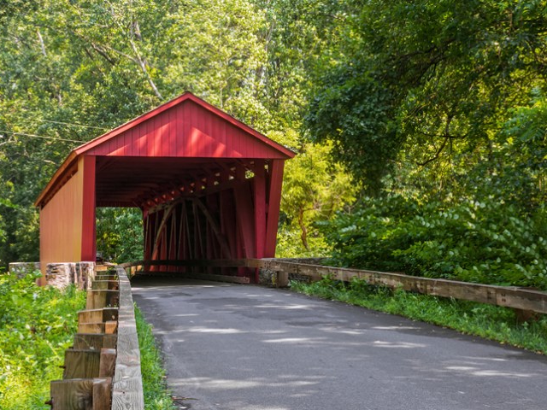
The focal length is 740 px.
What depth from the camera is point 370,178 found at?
1684cm

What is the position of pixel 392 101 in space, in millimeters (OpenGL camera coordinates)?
(2534, 2207, -15775)

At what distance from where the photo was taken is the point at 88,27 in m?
35.5

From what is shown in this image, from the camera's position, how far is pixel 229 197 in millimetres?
19637

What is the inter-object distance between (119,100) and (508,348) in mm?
32315

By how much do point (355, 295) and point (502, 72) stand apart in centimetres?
516

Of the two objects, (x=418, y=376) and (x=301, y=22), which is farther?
(x=301, y=22)

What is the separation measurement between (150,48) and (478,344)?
30.7 metres

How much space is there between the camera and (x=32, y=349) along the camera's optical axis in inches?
306

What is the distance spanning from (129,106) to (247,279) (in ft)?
68.1

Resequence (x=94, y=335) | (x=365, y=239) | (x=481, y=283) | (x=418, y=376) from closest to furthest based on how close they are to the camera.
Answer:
(x=94, y=335) < (x=418, y=376) < (x=481, y=283) < (x=365, y=239)

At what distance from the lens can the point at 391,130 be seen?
15118 millimetres

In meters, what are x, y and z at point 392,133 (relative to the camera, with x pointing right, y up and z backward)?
(2.52, 1.51, -15.67)

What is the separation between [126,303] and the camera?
7015mm

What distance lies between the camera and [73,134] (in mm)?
38808

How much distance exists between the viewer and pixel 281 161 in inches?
680

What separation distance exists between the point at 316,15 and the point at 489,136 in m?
6.64

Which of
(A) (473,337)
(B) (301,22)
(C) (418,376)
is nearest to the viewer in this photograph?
(C) (418,376)

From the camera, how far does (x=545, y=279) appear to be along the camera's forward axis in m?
7.94

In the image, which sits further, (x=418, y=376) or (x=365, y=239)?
(x=365, y=239)

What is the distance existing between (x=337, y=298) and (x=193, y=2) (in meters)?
26.9

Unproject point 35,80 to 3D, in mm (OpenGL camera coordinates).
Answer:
(-14912, 7790, -46417)

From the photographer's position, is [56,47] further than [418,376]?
Yes
